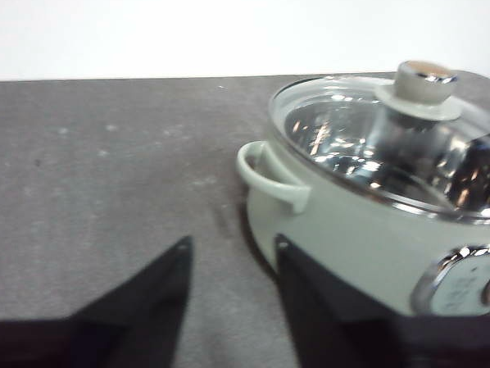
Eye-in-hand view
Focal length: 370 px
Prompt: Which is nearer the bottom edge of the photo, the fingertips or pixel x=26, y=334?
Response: pixel x=26, y=334

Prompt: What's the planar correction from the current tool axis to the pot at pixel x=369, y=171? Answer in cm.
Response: right: 15.7 cm / down: 7.9 cm

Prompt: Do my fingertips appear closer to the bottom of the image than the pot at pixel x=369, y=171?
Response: yes

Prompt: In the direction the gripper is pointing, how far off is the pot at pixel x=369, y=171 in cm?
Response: 29.0 cm

